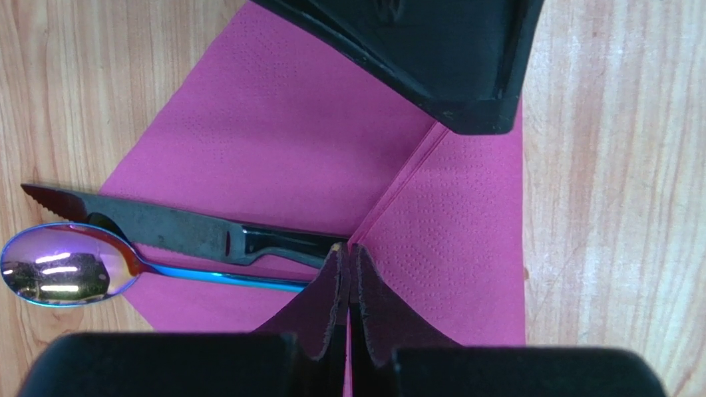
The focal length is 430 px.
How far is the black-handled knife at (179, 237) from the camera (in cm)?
19.5
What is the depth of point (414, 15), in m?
0.072
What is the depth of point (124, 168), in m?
0.192
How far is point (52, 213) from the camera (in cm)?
20.4
